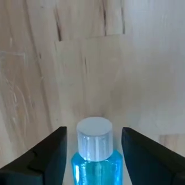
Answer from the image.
<question>Looking at this wrist-camera photo, should the end effector go up or down to be pointed right at the small blue white-capped bottle at pixel <97, 169>?</question>
<answer>down</answer>
